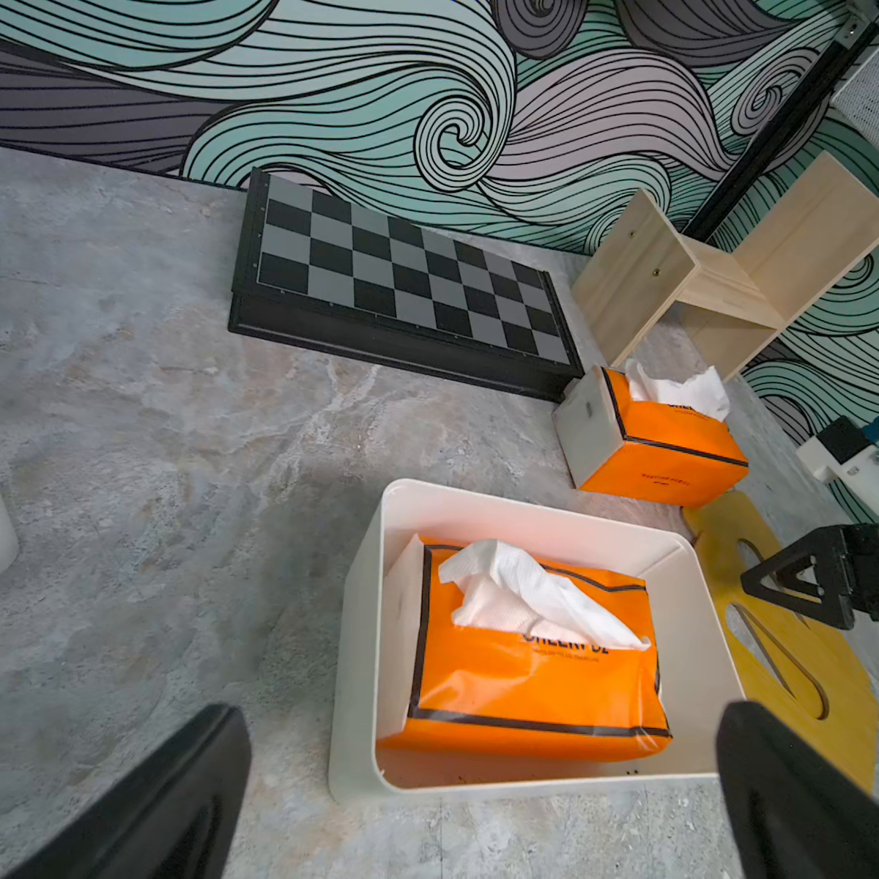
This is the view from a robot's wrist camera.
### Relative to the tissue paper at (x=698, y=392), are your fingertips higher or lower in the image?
The fingertips are lower in the image.

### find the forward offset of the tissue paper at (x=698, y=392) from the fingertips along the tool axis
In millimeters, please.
Something like 357 millimeters.

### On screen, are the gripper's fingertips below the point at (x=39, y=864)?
No.

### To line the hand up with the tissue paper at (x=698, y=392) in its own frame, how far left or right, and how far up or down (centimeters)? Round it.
To center the tissue paper at (x=698, y=392) on the tool axis, the gripper moves 20 centimeters to the right and 7 centimeters down.

